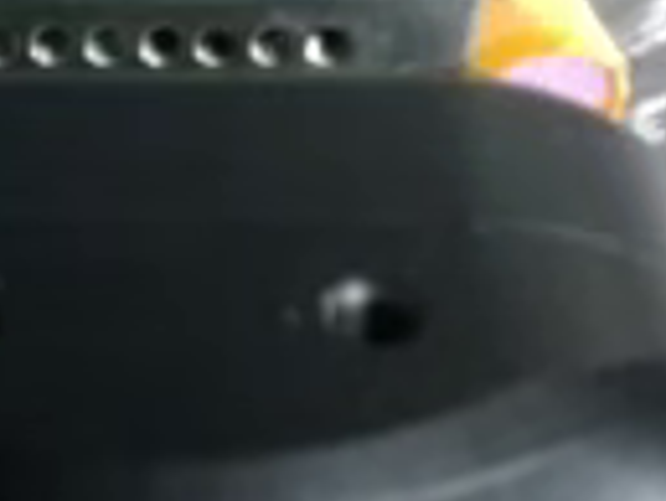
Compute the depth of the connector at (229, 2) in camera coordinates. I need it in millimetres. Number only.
116
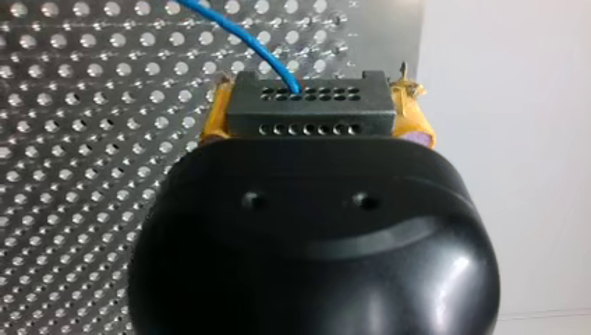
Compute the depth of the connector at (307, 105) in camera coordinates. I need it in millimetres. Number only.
119
